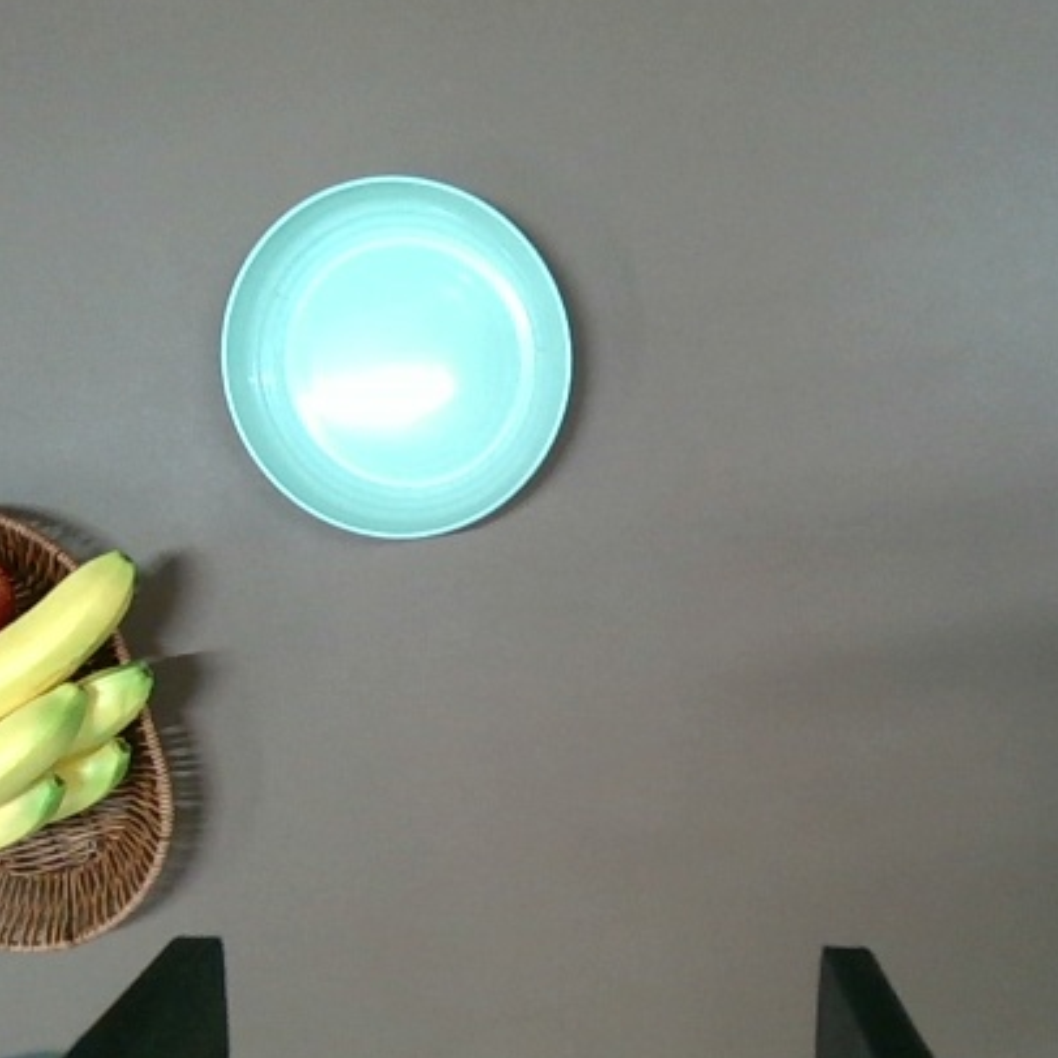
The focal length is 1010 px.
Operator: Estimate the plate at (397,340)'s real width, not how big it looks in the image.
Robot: Best guess: 0.197 meters.
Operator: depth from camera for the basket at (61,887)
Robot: Roughly 0.633 meters from the viewpoint.
